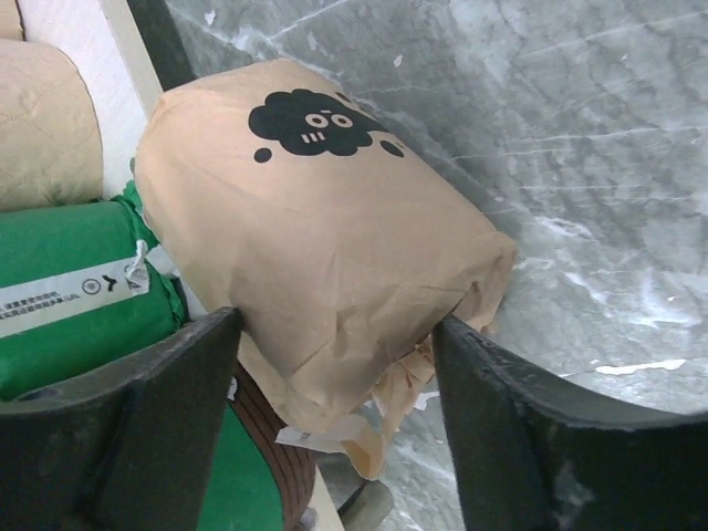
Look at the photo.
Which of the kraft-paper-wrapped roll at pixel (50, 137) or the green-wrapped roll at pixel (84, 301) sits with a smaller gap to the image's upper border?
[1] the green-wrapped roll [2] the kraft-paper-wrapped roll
[2]
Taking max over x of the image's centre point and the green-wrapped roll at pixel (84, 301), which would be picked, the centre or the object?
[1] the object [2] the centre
[2]
